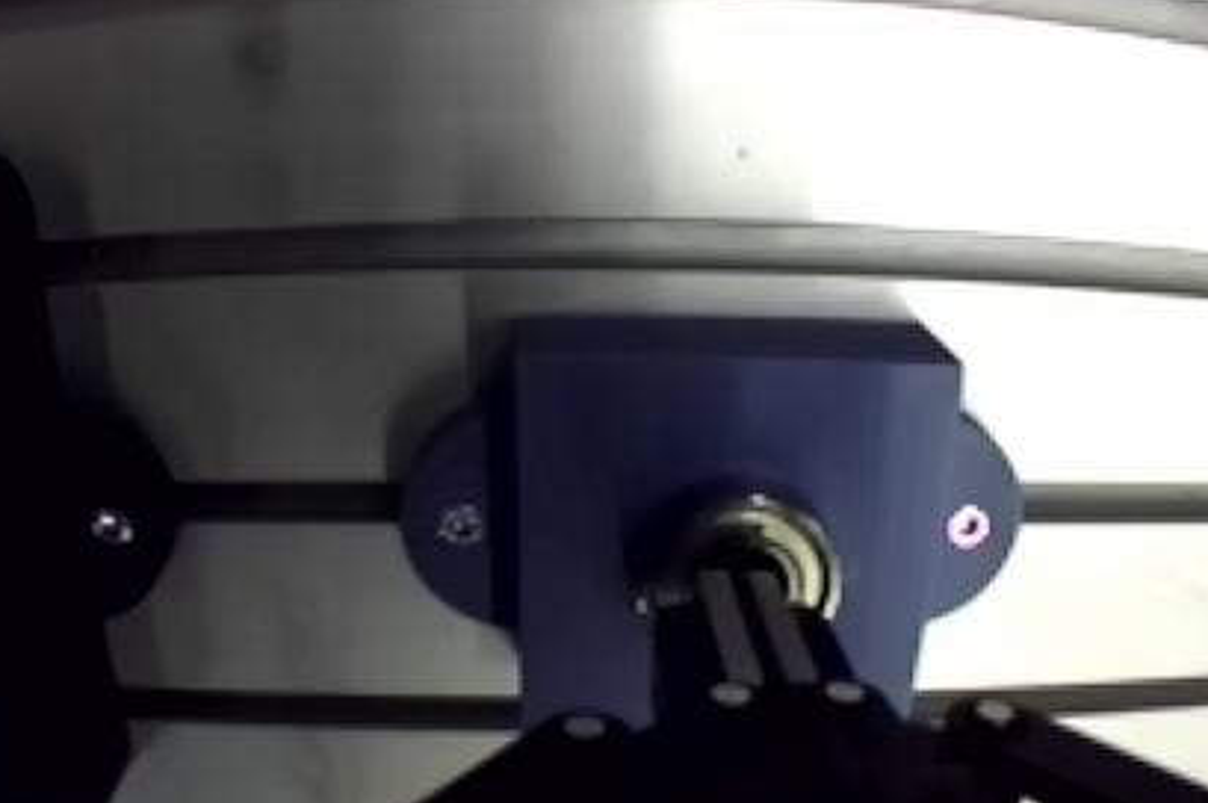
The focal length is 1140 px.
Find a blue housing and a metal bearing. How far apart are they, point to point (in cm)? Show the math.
Blue housing: at (739, 414), depth ≈ 18.3 cm
Metal bearing: at (798, 541), depth ≈ 18.3 cm
Gap in the image plane ≈ 2.3 cm
Depth gap = 18.3 - 18.3 = 0.0 cm
Total distance = √(gap in the image plane² + depth gap²) = √(2.3² + 0.0²) = 2.3 cm
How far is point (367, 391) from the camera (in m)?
0.208
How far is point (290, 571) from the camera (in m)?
0.226
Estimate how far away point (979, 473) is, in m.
0.203
